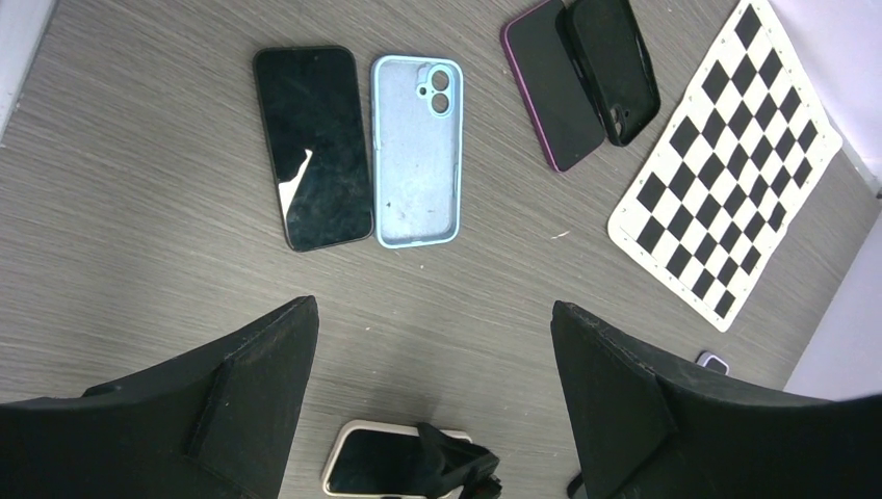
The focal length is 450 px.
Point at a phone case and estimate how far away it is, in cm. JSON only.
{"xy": [417, 130], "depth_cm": 36.8}
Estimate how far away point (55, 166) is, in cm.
27.4
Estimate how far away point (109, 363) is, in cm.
31.7
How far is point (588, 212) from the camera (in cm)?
48.2
